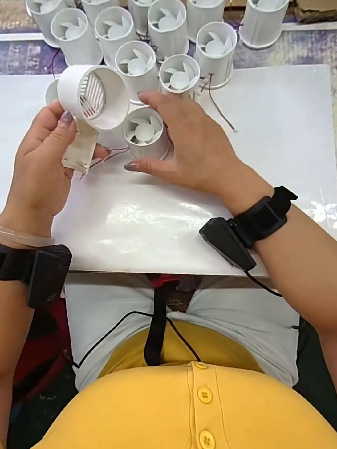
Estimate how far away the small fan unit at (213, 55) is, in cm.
31.5
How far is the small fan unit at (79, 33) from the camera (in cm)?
32.7
